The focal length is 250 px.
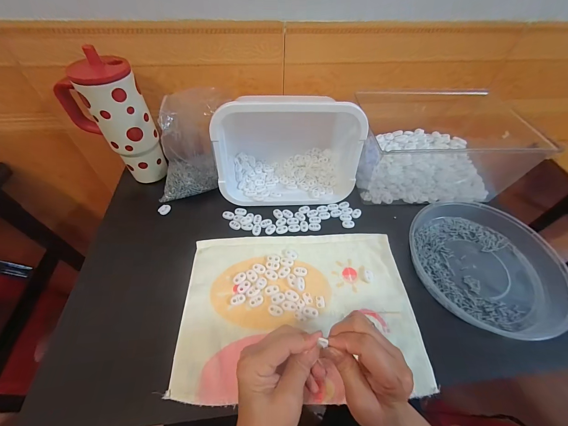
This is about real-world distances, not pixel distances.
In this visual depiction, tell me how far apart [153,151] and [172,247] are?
0.273 m

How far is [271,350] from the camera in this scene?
235 mm

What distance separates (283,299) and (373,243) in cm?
18.9

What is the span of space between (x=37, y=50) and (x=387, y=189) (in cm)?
69.5

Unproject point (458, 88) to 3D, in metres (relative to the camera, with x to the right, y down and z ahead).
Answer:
(0.380, -0.271, 0.542)

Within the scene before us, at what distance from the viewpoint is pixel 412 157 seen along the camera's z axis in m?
0.534

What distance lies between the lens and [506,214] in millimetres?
448

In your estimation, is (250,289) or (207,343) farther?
(250,289)

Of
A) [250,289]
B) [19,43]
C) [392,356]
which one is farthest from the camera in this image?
[19,43]

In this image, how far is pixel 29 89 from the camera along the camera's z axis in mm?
466

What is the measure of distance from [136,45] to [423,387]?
0.682 m

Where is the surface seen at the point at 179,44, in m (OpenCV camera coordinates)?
(-0.186, -0.300, 0.443)

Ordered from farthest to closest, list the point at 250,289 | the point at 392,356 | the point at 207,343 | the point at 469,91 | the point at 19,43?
the point at 469,91 > the point at 19,43 > the point at 250,289 > the point at 207,343 > the point at 392,356

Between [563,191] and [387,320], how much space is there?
1032mm

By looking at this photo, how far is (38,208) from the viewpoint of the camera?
2.387ft

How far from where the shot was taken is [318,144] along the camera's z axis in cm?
55.0

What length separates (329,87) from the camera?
1.674 ft

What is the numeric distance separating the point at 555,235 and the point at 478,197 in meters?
1.150

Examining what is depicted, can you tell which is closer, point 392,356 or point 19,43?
point 392,356

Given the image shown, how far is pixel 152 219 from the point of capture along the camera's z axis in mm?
608

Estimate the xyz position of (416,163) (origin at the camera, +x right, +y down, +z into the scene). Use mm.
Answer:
(280, -105, 525)

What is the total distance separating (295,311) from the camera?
14.21 inches

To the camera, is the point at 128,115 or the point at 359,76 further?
the point at 359,76
